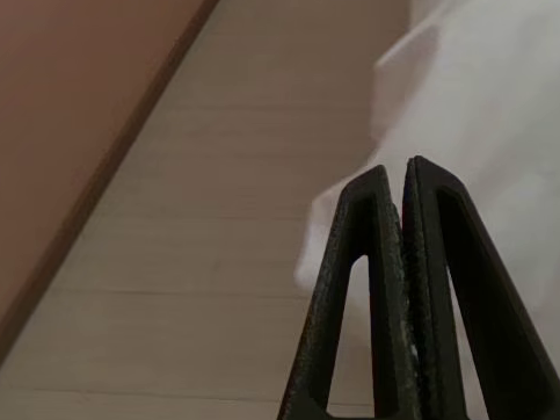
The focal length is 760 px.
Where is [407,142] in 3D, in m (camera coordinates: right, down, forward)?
(0.106, -0.056, 0.617)

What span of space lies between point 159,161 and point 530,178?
3.277ft

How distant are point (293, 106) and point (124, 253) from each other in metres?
0.530

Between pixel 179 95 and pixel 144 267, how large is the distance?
586mm

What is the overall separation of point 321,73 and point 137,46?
0.407 m

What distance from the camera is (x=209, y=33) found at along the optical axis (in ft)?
6.452

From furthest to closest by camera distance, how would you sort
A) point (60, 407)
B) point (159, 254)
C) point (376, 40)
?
point (376, 40) → point (159, 254) → point (60, 407)

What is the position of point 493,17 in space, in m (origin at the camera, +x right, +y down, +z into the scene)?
(0.173, -0.155, 0.599)

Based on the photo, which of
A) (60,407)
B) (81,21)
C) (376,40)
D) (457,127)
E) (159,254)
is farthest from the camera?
(376,40)

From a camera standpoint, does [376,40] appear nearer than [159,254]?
No

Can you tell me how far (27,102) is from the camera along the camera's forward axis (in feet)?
3.831

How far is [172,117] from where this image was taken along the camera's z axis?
63.67 inches

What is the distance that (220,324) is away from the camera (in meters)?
1.096

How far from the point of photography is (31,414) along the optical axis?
1002mm

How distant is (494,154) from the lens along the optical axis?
23.16 inches

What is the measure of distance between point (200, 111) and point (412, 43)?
0.991 metres

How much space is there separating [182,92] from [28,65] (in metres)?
0.566

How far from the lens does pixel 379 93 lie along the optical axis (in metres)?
0.762

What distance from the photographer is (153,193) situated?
54.82 inches

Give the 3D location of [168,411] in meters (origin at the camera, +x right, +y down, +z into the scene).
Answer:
(-0.141, 0.259, 0.980)

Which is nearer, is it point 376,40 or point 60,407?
point 60,407

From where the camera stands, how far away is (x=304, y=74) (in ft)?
5.636
